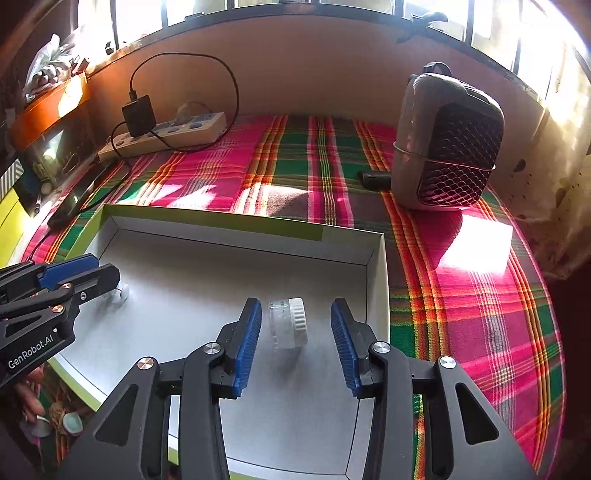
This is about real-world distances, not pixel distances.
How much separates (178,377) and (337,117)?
0.419 metres

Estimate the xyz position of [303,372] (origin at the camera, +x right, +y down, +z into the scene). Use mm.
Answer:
(6, 70, 115)

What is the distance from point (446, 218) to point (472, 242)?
0.039 meters

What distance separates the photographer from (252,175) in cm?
23.2

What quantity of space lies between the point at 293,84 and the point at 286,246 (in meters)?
0.321

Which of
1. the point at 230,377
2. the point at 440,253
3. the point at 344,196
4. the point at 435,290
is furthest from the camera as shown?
the point at 344,196

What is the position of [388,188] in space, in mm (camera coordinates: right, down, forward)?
(101, -63, 221)

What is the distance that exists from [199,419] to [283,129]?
13.91 inches

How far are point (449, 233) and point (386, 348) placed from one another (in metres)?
0.167

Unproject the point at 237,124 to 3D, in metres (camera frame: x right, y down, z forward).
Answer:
(-0.094, -0.208, 0.334)

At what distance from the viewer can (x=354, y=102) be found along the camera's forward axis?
1.076 ft

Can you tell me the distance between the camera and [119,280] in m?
0.134

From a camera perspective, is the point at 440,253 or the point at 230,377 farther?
the point at 440,253

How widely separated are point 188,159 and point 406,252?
0.905ft

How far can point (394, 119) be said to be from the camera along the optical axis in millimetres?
337

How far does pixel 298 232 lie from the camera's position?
0.477 ft

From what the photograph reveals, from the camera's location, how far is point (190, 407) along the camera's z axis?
4.8cm

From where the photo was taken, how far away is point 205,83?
314mm

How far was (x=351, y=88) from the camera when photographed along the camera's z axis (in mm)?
308

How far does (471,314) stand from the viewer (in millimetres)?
132

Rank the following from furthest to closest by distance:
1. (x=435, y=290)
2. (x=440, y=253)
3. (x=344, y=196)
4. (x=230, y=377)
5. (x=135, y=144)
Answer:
(x=135, y=144) > (x=344, y=196) > (x=440, y=253) > (x=435, y=290) > (x=230, y=377)

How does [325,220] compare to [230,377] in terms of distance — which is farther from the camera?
[325,220]

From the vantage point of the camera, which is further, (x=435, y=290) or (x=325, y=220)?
(x=325, y=220)
